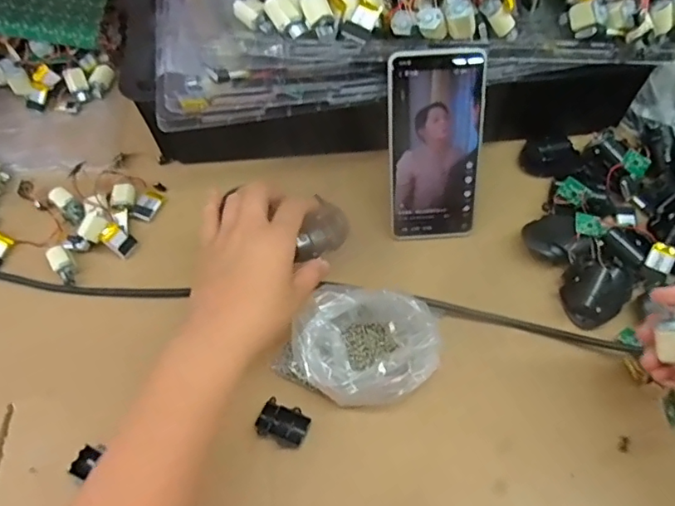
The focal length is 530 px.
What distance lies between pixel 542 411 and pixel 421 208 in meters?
0.201

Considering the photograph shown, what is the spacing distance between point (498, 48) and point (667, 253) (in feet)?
0.737

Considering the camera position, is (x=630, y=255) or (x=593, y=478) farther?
(x=630, y=255)

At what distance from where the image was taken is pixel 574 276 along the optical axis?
1.479ft

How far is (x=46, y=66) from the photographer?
1.993ft

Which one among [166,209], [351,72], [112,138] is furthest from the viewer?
[112,138]

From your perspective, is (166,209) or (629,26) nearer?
(629,26)

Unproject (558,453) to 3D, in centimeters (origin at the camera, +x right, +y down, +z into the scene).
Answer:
(17.9, 16.2, 42.4)

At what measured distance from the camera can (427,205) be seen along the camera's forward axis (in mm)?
482

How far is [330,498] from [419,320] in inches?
6.26

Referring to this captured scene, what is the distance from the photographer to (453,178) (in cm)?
46.8

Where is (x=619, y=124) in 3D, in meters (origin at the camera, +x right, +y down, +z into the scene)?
(0.296, -0.135, 0.547)

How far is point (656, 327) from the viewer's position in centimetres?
33.1

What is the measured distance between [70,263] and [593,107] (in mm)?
537

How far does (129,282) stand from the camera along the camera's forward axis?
1.607ft

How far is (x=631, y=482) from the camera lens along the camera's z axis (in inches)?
15.72

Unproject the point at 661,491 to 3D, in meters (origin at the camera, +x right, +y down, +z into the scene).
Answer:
(0.242, 0.179, 0.389)

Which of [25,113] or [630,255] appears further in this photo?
[25,113]

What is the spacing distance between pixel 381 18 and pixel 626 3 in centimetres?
19.1

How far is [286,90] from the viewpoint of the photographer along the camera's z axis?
0.454 meters

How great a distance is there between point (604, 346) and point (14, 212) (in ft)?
1.822

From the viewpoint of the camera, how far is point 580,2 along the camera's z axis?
422 mm

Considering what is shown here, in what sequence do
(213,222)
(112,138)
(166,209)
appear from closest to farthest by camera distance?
(213,222) → (166,209) → (112,138)
